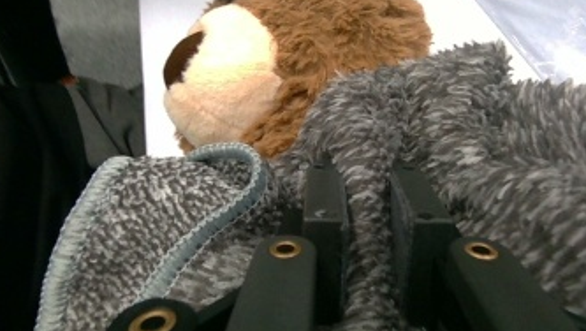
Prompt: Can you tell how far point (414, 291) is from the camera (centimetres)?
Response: 7 cm from the camera.

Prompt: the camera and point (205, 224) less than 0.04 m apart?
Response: no

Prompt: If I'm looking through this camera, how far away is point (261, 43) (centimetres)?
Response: It's 15 cm away.

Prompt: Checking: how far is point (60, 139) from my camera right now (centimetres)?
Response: Point (60, 139) sits about 35 cm away.

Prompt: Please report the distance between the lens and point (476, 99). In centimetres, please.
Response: About 11 cm from the camera.

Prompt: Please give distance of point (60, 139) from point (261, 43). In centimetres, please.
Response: Estimated: 28 cm.

